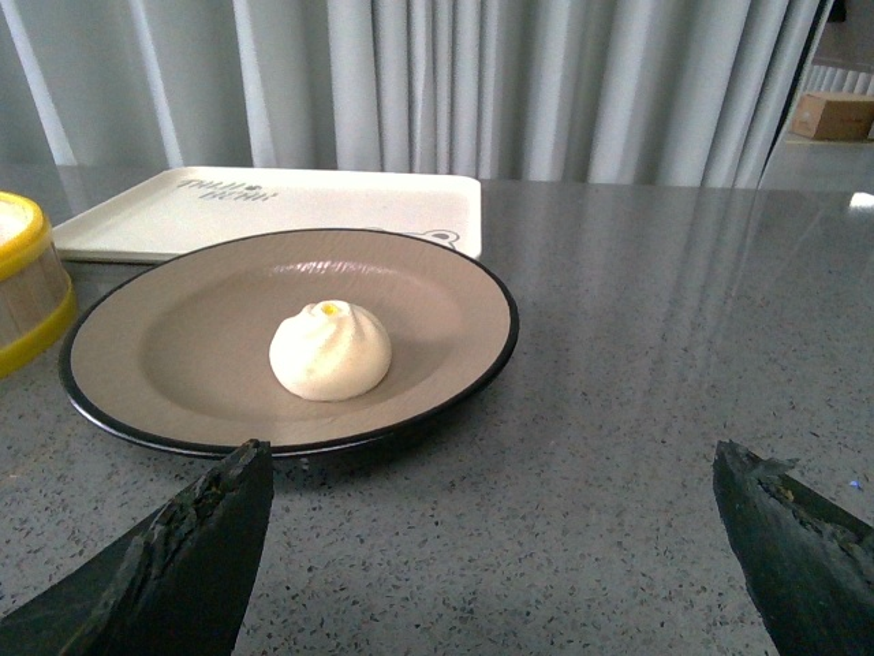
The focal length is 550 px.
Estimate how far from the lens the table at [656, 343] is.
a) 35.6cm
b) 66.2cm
a

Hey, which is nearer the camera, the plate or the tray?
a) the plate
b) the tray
a

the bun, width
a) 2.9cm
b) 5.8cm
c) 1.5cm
b

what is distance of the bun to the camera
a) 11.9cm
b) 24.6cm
b

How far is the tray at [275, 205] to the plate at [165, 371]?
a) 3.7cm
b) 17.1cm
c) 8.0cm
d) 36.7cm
d

